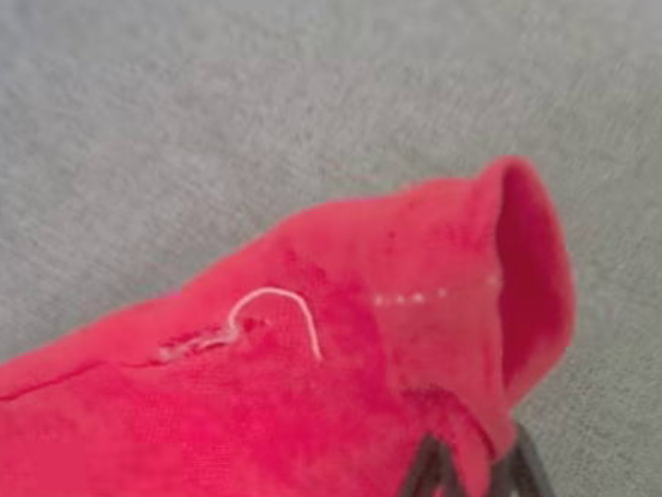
Q1. Does the point at [170, 92] lie beyond 140 mm of the camera?
A1. yes

Q2. What is the distance between the camera and the point at [11, 379]? Answer in mm.
A2. 204

Q3. Distance of the point at [29, 449] from the lens? Answer in mm.
A3. 198

Q4. So how far away from us is the point at [575, 72] in this picture? Answer in mm.
A4. 204

